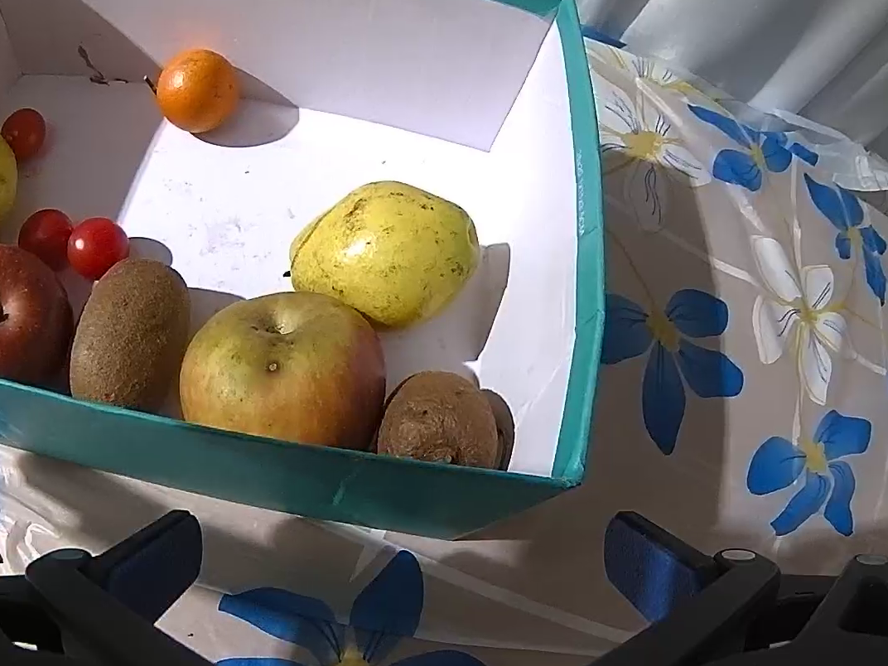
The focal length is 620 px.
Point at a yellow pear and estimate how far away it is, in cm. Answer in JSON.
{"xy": [390, 251], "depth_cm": 21.7}
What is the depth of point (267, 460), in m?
0.15
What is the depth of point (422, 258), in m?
0.22
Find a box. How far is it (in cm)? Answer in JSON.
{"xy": [381, 60], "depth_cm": 26.6}
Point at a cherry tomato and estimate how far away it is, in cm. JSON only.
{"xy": [100, 243], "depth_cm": 23.3}
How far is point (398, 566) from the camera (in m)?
0.23
